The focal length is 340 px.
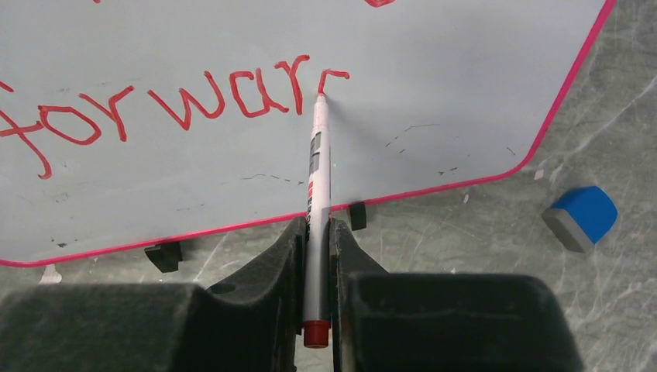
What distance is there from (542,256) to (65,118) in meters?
0.371

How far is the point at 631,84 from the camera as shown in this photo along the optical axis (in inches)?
12.80

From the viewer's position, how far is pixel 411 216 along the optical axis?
0.984 feet

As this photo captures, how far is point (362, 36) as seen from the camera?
0.161 meters

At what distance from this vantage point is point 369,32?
0.524 feet

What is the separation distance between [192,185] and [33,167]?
0.085 m

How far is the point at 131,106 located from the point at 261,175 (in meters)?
0.084

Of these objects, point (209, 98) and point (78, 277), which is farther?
point (78, 277)

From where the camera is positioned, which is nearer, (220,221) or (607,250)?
(220,221)

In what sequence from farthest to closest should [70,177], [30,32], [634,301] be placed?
[634,301], [70,177], [30,32]

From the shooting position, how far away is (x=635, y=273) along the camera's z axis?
1.028ft

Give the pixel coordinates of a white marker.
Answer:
(316, 178)

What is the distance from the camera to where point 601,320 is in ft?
1.008

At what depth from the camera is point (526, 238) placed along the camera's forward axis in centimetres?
30.7

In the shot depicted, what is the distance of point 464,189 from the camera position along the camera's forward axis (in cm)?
30.5

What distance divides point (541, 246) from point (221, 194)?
0.284 metres

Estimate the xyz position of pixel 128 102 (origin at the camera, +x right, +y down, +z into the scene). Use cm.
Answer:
(-10.5, -4.1, 16.9)

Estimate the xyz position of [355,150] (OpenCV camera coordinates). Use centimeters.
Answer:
(1.4, -2.2, 22.3)

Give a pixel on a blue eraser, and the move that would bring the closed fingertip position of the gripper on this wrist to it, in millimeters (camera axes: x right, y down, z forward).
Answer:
[581, 217], offset (220, 10, 141)
